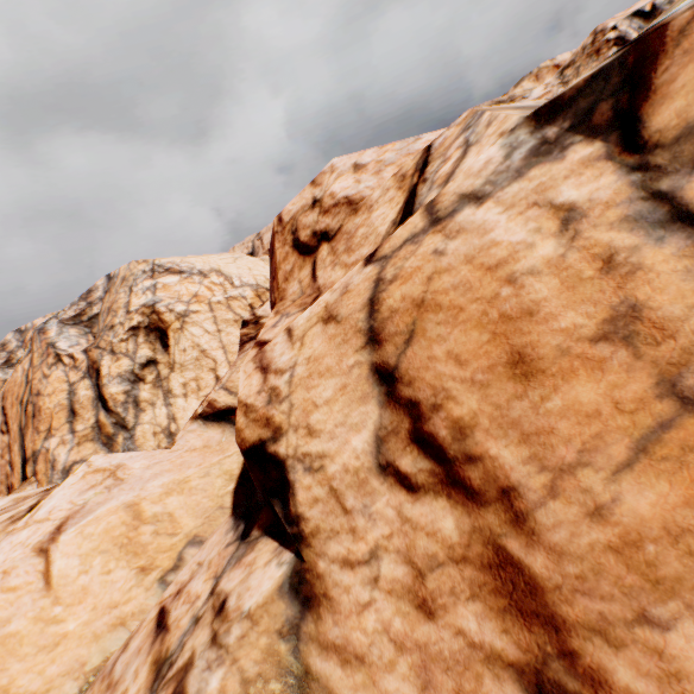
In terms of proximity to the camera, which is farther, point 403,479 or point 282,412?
point 282,412

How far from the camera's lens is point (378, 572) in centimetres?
341

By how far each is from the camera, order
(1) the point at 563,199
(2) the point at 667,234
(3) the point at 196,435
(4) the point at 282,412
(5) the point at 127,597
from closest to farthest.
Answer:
(2) the point at 667,234 → (1) the point at 563,199 → (4) the point at 282,412 → (5) the point at 127,597 → (3) the point at 196,435

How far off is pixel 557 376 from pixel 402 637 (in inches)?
99.1

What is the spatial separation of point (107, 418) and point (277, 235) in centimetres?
1483

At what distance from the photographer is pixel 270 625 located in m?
3.56

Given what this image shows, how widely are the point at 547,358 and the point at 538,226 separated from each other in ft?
4.01

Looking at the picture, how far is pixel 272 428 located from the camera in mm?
4528

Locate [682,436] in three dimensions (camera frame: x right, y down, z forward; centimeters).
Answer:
(205, 55, 234)

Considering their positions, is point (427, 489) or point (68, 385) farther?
point (68, 385)

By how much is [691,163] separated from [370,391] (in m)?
3.08

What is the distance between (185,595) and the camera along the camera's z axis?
4666 millimetres

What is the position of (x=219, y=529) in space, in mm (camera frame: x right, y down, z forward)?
(-1903, 2714, 5584)

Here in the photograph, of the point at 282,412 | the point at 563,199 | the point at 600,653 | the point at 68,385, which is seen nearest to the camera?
the point at 600,653

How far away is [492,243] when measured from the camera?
11.7ft

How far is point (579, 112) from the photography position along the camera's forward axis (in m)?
3.52

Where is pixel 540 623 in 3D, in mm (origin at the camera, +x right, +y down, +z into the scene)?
(1354, 1941, 2657)

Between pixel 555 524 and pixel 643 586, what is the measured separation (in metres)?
0.54

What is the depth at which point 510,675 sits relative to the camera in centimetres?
272

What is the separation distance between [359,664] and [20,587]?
599cm

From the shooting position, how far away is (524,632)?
2.71m

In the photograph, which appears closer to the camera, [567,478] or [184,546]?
[567,478]

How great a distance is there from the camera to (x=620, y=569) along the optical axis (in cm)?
241
